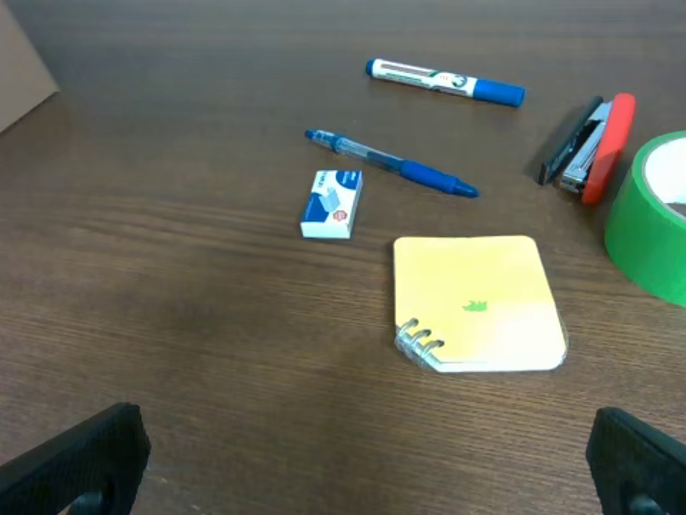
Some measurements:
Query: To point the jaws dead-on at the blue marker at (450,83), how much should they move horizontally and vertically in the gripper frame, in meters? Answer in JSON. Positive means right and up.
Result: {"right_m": 0.065, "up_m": 0.042}
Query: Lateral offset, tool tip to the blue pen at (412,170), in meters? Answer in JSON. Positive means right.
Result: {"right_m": 0.028}
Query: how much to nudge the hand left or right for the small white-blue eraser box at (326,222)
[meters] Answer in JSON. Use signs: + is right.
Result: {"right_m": -0.027}
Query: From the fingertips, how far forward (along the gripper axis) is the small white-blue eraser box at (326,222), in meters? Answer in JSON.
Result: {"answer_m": 0.196}
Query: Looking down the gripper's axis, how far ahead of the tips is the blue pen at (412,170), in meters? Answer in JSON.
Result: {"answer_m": 0.242}
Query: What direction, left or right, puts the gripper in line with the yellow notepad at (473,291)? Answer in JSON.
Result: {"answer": "right"}
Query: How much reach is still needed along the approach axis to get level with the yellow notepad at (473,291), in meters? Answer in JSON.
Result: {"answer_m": 0.144}
